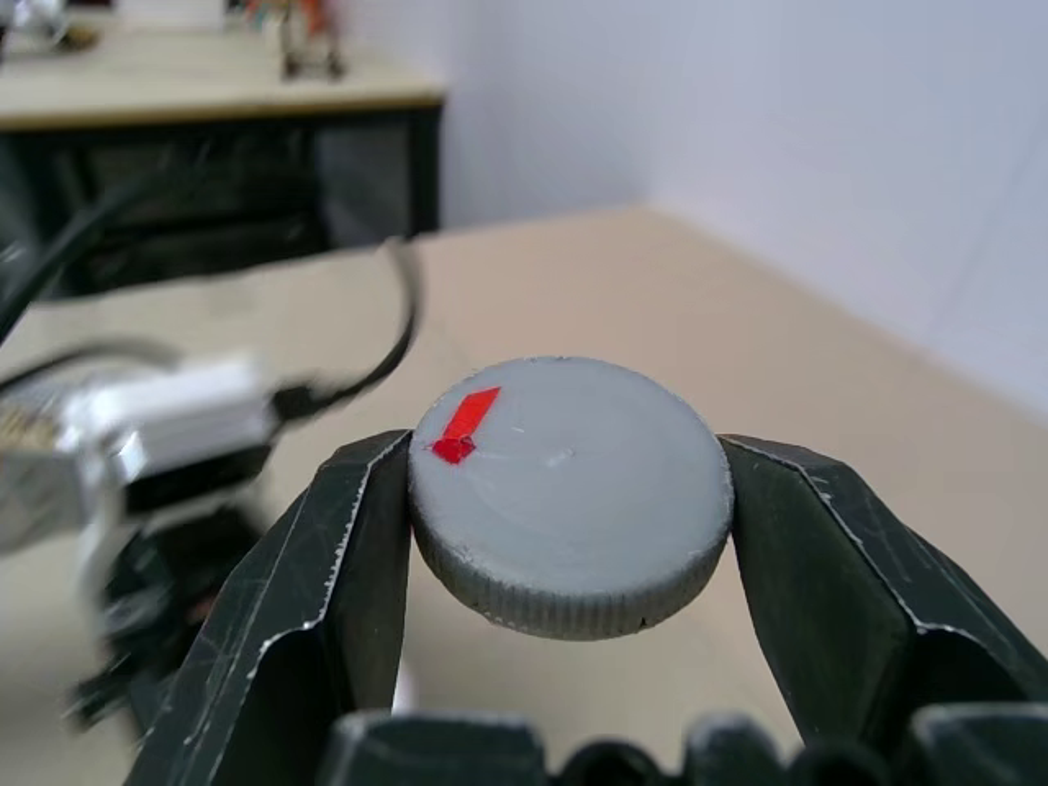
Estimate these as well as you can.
What's the actual width across the grey ribbed lid at pixel (573, 483)? Answer: 45mm
Give me the range from the camera to the grey ribbed lid at pixel (573, 483). Answer: 92mm
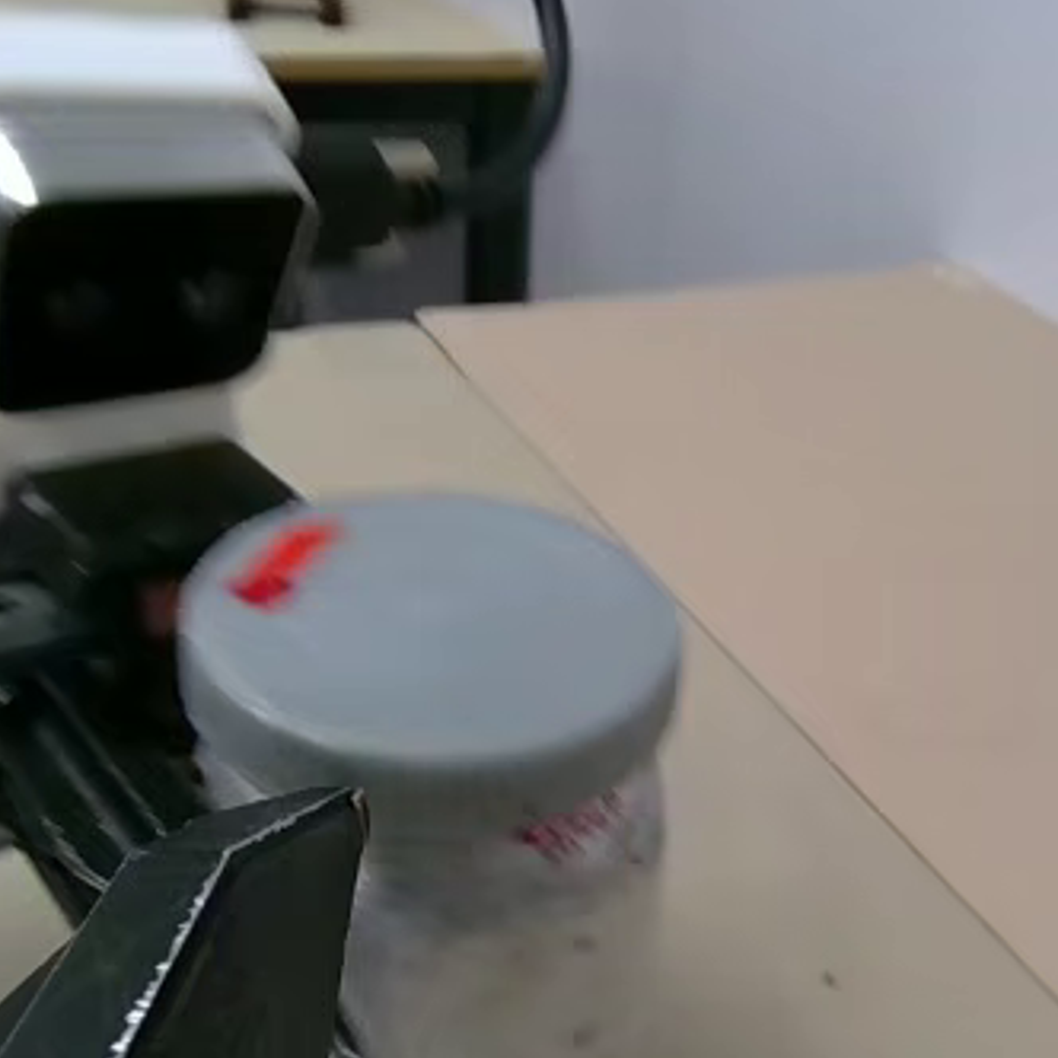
Give me the range from the camera to the red strip at pixel (275, 568). Answer: 133mm
